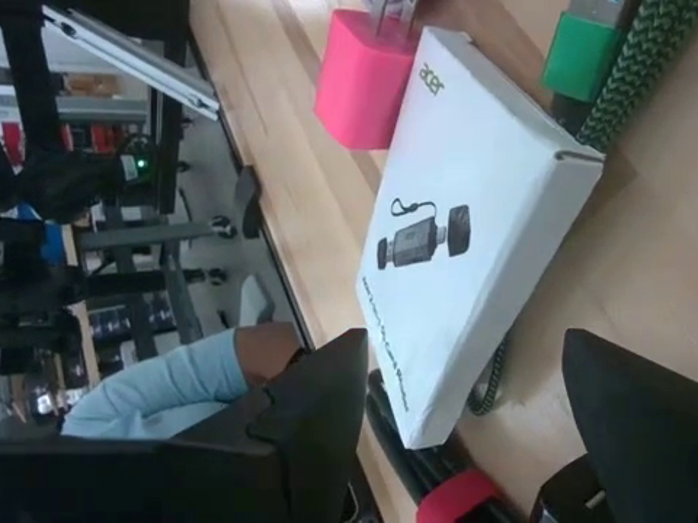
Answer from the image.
Is the gripper's aim off the white printed box at (463, 231) by no more than 4 centimetres?
Yes

Along the approach axis, how far is the pink block at (359, 76) ahead of the jaws?
Approx. 7.4 centimetres

Checking alignment with the pink block at (359, 76): does the arm go left or right?
Left

How far should I advance the hand so its fingertips are level with the white printed box at (463, 231)?
Approx. 2.8 centimetres

Need the vertical delta between the gripper's pointing axis and the pink block at (359, 76) in end-effector coordinates.
6.0 centimetres up

